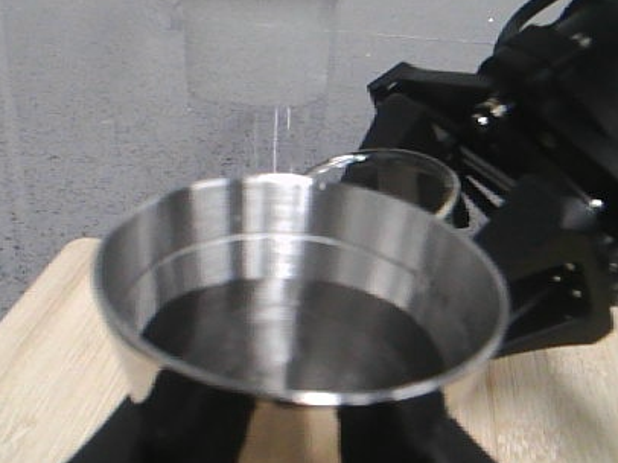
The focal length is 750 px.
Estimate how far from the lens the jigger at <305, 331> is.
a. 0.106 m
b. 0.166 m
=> a. 0.106 m
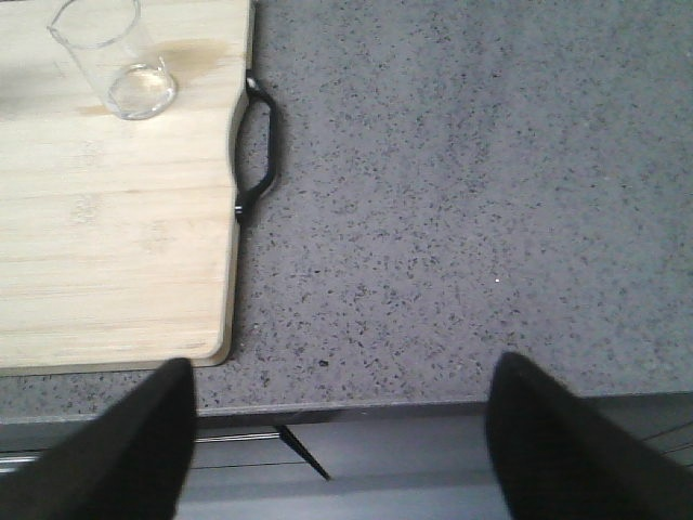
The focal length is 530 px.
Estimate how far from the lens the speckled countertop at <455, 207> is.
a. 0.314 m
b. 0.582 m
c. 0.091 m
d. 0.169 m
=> a. 0.314 m
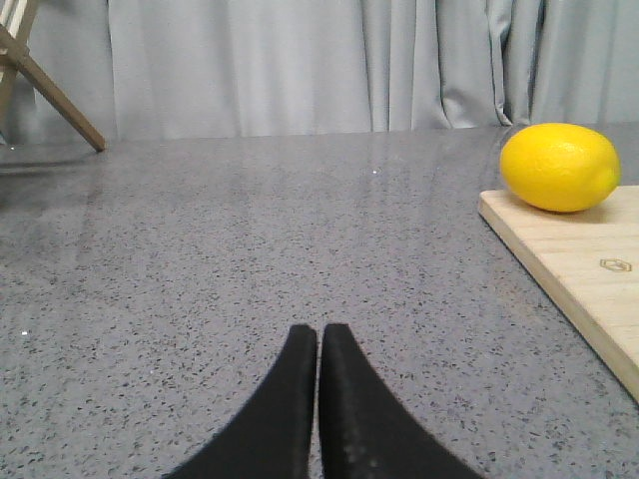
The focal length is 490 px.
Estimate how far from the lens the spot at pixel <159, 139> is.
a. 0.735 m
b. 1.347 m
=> a. 0.735 m
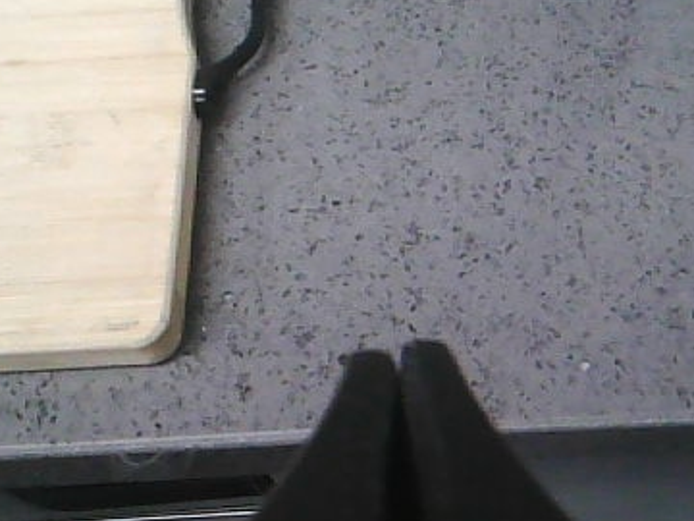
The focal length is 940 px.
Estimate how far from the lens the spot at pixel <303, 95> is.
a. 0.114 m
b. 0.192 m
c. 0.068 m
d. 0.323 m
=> d. 0.323 m
